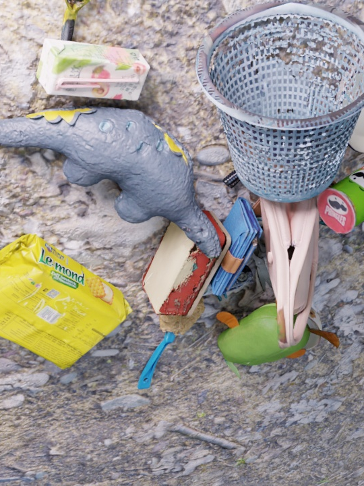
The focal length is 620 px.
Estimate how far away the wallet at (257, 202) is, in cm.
100.5
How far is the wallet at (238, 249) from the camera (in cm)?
98.1
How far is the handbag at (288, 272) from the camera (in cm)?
94.0
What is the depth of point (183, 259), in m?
0.928
